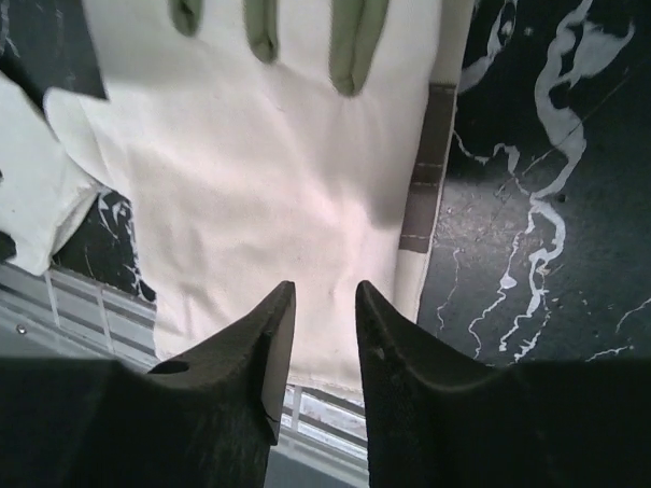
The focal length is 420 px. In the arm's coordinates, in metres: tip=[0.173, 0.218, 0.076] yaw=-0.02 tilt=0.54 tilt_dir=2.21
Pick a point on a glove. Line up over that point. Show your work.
Glove: pixel (254, 129)
Where the gripper would land: (360, 240)
Error right in the picture ≈ -0.046 m
Error up in the picture ≈ 0.045 m
Picture right, in the arm's axes = (cos(yaw), sin(yaw)) = (cos(-0.02), sin(-0.02)) = (1.000, -0.020)
Picture up, in the arm's axes = (-sin(yaw), cos(yaw)) = (0.020, 1.000)
Move = error right · picture right + error up · picture up = -0.046 · (1.000, -0.020) + 0.045 · (0.020, 1.000) = (-0.045, 0.046) m
Goal = tip + move = (0.173, 0.218) + (-0.045, 0.046) = (0.128, 0.264) m
Length of the move = √((-0.045)² + 0.046²) = 0.064 m
Lined up before moving (within 0.02 m)? 0.064 ≥ 0.02, so no
